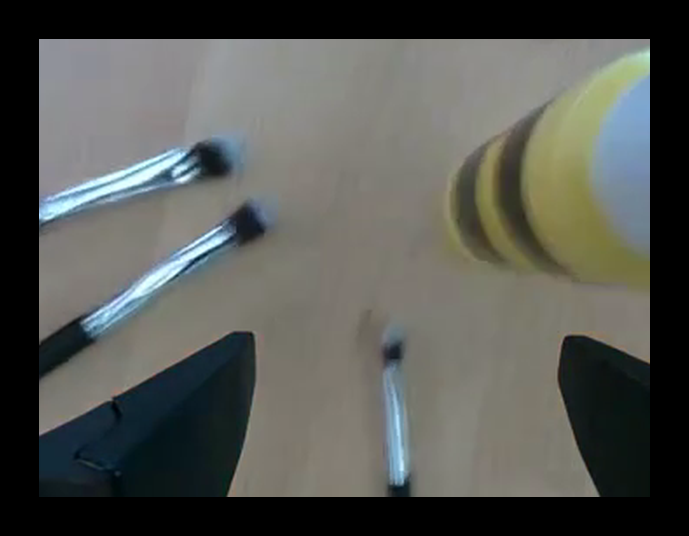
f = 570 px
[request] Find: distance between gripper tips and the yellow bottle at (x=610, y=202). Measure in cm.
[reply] 5.1
